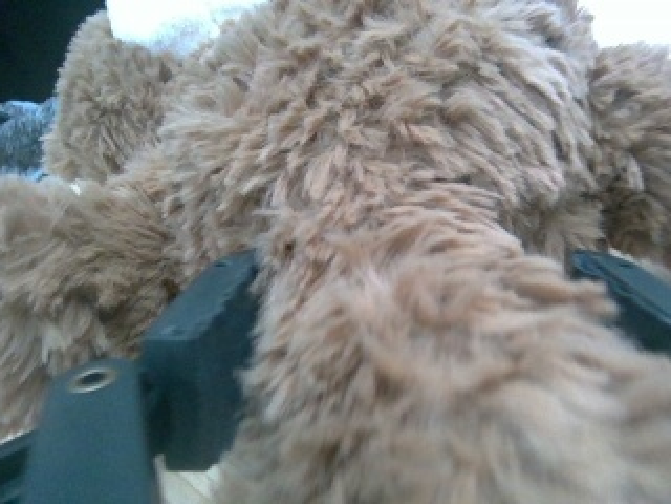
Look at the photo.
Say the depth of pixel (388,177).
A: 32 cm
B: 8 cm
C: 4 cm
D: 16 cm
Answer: B
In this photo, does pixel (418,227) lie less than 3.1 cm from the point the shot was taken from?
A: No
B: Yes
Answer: A
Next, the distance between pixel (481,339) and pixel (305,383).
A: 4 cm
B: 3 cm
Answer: B
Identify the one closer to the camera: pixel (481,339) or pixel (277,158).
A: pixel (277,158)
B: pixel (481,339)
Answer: B
